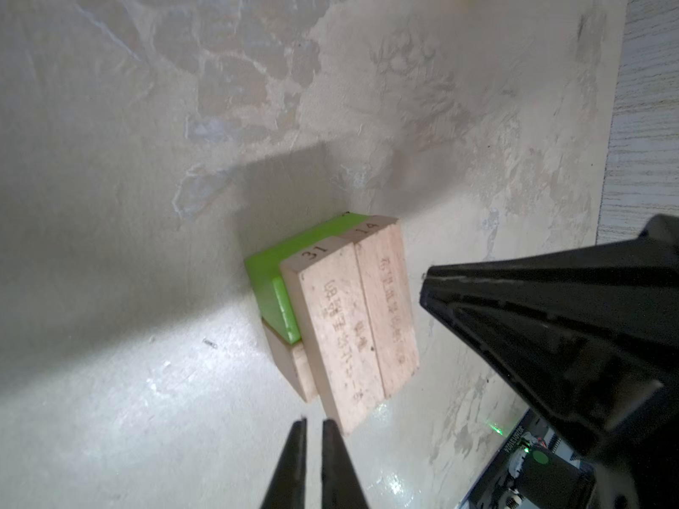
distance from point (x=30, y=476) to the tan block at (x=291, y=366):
95 mm.
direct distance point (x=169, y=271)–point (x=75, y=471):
77 mm.
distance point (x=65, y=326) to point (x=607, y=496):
192 mm.
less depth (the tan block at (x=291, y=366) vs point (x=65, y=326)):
Point (x=65, y=326).
